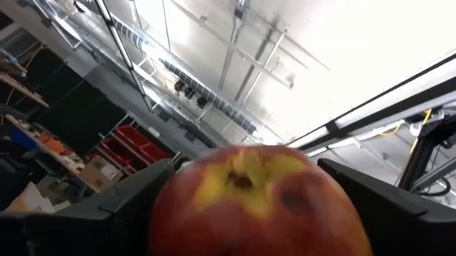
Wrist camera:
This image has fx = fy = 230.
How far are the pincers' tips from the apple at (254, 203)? The separation between the fingertips and the apple at (254, 203) measures 0.044 metres.
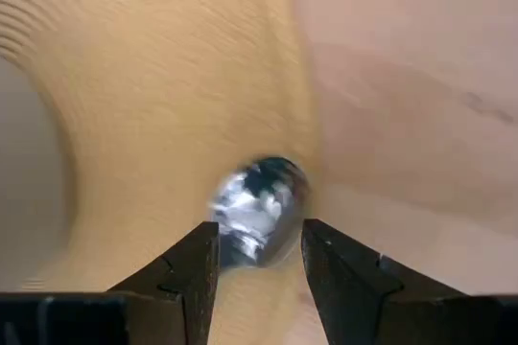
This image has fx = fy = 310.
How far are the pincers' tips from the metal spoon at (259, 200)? The separation between the fingertips and the metal spoon at (259, 200) measures 0.013 metres.
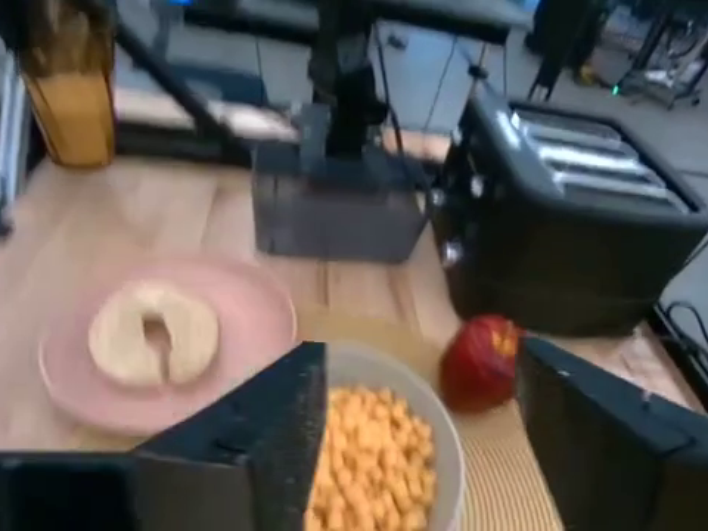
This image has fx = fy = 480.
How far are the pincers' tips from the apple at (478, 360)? The separation between the fingertips and the apple at (478, 360) measures 0.281 metres.
